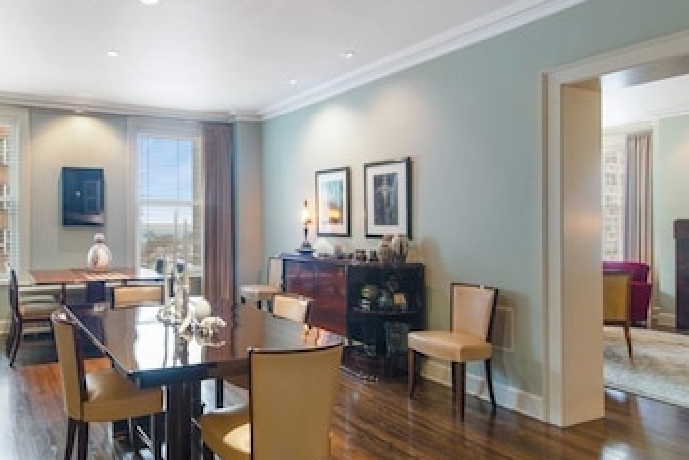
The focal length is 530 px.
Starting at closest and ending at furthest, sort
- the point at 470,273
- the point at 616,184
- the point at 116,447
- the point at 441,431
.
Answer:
1. the point at 116,447
2. the point at 441,431
3. the point at 470,273
4. the point at 616,184

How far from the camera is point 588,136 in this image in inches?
158

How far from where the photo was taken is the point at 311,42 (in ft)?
14.6

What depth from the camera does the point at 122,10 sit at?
11.3 ft

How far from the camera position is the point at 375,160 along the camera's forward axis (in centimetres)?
530

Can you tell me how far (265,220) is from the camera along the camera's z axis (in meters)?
7.15

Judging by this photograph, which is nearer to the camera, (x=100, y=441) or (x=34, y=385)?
(x=100, y=441)

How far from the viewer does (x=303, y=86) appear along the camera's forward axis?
5.90 meters

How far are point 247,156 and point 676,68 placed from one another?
16.0ft

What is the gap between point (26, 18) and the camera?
3.42 m

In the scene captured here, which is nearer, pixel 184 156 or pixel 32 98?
pixel 32 98

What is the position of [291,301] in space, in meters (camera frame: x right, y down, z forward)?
(-0.39, 0.47, 3.55)

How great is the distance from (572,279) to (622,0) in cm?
175

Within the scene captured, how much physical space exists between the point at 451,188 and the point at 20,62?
4067 mm

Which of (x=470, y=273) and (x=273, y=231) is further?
(x=273, y=231)

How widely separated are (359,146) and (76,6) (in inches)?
119

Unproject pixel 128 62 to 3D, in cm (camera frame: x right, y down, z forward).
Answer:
(-205, -159, 460)

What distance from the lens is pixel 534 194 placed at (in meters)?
4.00

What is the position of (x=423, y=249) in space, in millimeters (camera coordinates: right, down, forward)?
(620, 163, 4862)

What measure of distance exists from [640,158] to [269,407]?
25.6ft

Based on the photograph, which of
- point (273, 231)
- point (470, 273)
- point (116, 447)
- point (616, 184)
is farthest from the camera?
point (616, 184)

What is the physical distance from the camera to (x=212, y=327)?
2749 mm

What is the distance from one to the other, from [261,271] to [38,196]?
3.10 metres
